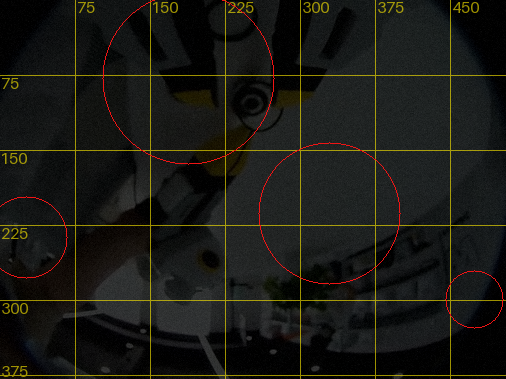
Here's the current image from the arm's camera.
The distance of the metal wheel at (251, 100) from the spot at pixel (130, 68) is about 13.4 centimeters.
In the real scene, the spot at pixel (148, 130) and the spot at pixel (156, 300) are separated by 534.8 centimeters, point to point.
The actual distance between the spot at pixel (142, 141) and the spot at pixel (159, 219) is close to 12.4 centimeters.
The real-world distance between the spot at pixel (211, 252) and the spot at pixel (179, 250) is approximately 3.7 centimeters.
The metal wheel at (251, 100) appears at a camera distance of 13.9 centimeters.
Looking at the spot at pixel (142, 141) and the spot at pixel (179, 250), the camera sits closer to the spot at pixel (179, 250).
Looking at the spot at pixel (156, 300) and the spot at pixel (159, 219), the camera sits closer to the spot at pixel (159, 219).
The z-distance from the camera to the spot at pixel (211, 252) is 17.2 centimeters.
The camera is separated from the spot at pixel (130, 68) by 11.1 centimeters.
